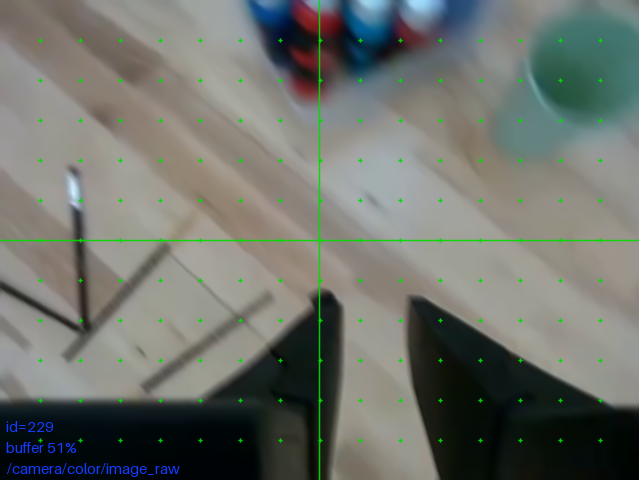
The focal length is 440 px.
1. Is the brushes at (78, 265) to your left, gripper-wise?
yes
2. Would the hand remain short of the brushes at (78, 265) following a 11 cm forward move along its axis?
yes
